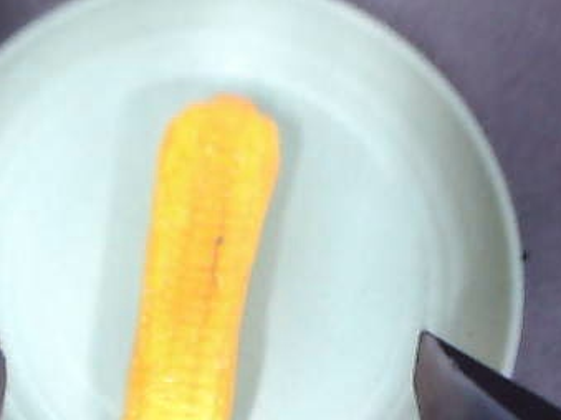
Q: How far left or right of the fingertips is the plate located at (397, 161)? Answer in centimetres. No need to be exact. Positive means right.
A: +7
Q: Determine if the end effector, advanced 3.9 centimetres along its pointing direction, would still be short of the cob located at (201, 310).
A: Yep
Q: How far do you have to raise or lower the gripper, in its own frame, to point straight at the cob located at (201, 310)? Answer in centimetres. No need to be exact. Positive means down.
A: +4
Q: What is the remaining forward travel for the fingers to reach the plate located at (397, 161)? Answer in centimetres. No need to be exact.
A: 13
